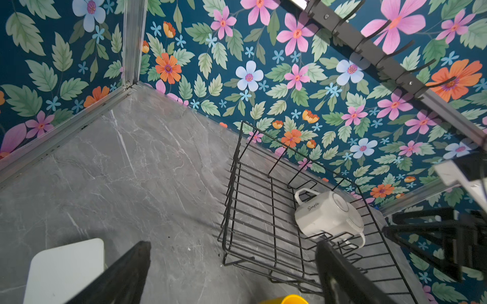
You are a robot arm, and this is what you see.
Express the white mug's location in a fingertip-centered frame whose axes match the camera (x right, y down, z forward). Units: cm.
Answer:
(21.0, 8.4, 30.6)
